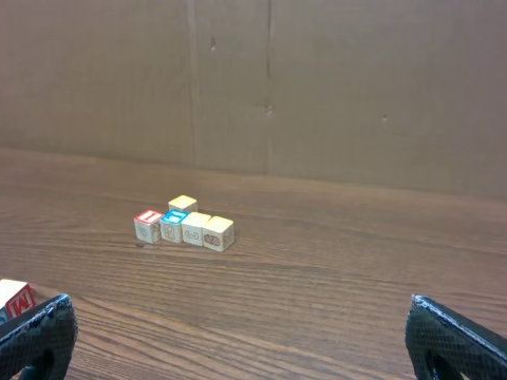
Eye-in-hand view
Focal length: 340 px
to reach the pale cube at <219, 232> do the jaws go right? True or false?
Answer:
false
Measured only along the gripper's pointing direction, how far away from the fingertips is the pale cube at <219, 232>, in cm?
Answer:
28.7 centimetres
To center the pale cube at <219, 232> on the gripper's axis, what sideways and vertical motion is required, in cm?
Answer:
left: 2.6 centimetres; down: 15.2 centimetres
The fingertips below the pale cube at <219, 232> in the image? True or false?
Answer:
true
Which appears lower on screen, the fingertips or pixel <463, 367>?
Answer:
pixel <463, 367>
